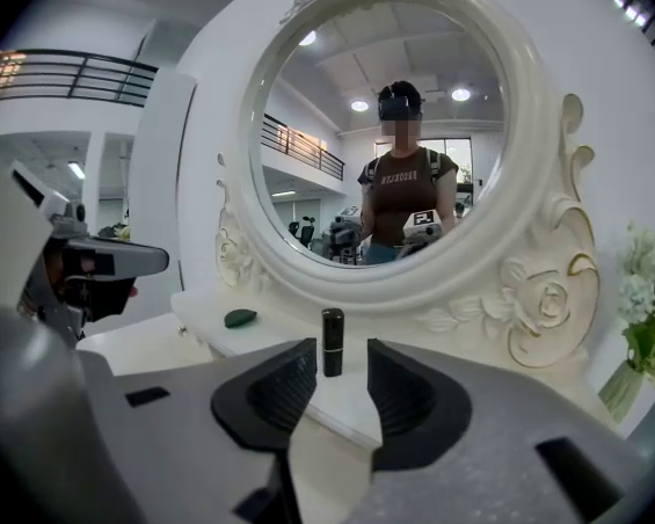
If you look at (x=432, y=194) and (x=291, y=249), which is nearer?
(x=291, y=249)

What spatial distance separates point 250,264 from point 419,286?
297 mm

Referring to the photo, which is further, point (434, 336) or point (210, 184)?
point (210, 184)

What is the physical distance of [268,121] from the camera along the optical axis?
3.633 metres

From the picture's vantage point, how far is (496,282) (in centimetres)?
13.0

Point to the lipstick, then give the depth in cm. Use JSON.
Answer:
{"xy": [332, 342], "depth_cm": 16.1}

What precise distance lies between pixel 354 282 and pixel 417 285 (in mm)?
72

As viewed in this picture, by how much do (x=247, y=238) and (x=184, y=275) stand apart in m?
0.801

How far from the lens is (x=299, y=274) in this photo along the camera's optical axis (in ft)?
0.812

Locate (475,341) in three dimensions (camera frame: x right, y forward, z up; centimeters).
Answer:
(16.2, 14.6, -9.0)

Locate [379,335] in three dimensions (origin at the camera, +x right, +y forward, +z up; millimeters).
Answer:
(67, 212, -96)

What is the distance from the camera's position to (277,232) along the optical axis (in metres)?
0.303

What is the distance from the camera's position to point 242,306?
1.039ft

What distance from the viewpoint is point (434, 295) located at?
0.514ft

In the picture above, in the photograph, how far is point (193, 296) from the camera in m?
0.346

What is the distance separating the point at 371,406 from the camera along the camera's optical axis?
0.429ft

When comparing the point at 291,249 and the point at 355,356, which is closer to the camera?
the point at 355,356

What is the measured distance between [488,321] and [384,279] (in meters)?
0.124
